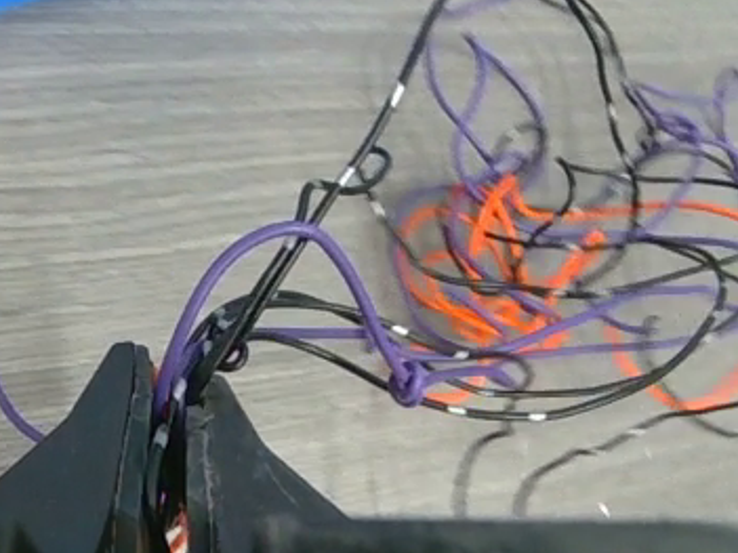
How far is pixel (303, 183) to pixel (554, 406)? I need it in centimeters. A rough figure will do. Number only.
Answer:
10
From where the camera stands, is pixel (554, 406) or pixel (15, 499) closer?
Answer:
pixel (15, 499)
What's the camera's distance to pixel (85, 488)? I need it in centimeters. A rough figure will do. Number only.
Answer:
9
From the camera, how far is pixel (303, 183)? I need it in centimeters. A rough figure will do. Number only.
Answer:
26
